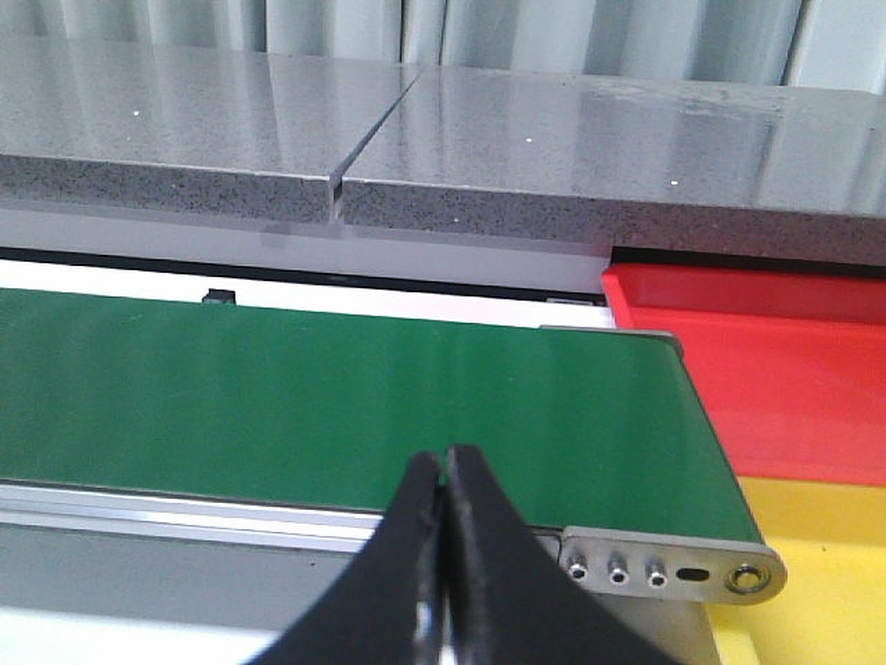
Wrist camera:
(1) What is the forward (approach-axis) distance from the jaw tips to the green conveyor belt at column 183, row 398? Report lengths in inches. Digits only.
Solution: 7.0
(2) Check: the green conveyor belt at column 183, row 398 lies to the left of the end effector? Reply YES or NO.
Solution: YES
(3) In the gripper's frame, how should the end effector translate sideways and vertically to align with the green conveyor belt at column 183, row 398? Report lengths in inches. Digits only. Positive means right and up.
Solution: (-4.7, -2.8)
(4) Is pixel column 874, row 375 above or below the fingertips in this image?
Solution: above
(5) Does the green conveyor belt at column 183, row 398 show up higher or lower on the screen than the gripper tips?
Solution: higher
